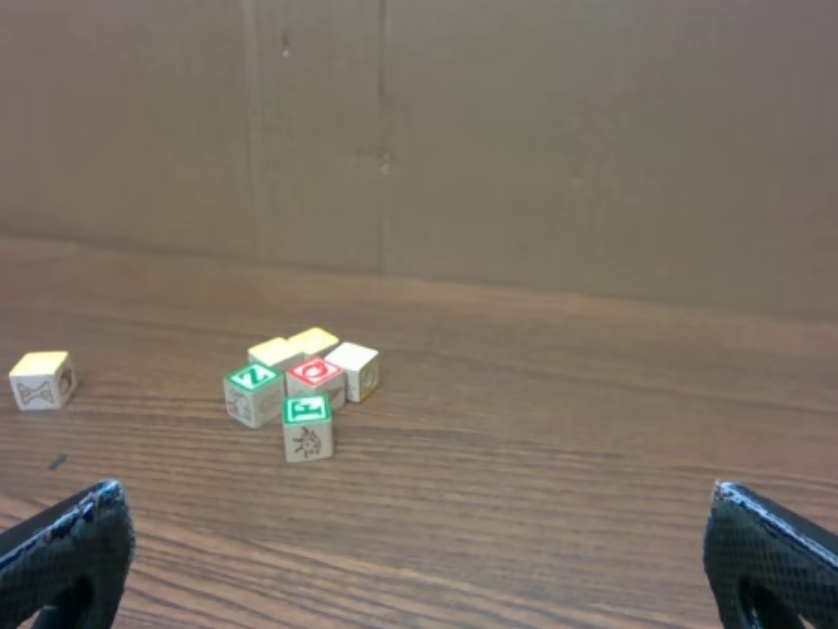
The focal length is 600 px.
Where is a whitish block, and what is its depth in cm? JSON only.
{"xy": [255, 384], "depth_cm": 40.5}
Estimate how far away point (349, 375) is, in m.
0.431
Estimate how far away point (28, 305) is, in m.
0.574
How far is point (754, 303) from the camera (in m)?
0.577
